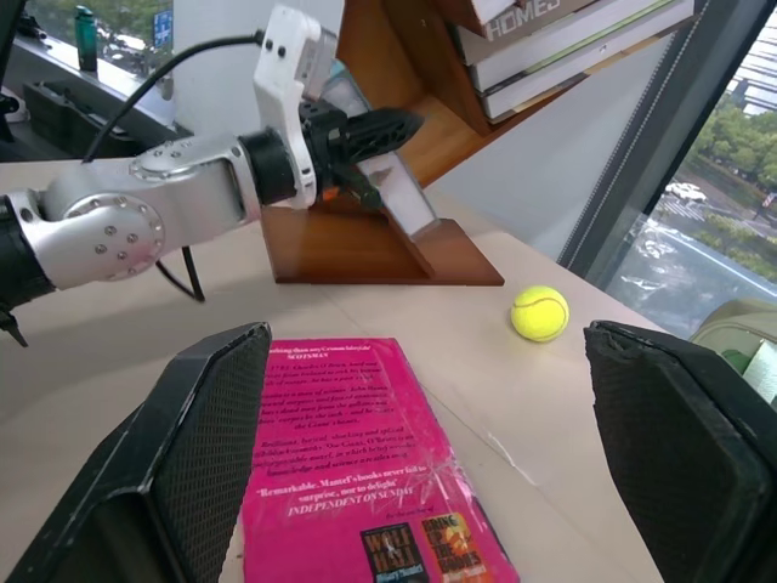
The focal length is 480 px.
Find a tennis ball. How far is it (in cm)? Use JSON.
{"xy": [540, 310], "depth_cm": 49.4}
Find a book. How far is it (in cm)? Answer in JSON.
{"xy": [359, 494], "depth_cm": 29.4}
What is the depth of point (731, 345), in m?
0.37
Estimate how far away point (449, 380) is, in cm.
43.8
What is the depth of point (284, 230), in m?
0.56
